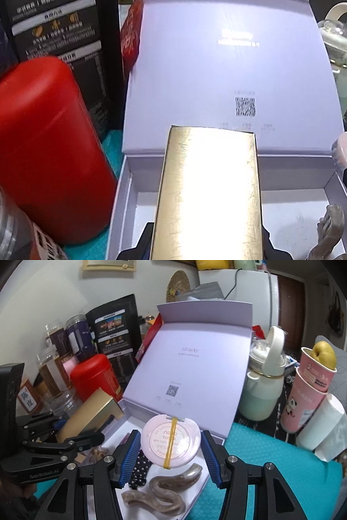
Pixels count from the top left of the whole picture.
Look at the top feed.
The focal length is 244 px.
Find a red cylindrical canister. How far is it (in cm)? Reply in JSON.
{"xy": [37, 151], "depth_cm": 13.1}
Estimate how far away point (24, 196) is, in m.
0.140
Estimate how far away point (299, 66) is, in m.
0.236
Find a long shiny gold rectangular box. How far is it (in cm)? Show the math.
Pixel: (208, 234)
Endpoints: (153, 234), (262, 239)
Size in pixels = sqrt((262 - 153)^2 + (239 - 234)^2) = 109 px
Physical size: about 4.4 cm
Depth = focal length * physical size / size in pixels = 244 * 4.4 / 109 = 9.8 cm
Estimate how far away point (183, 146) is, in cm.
11.6
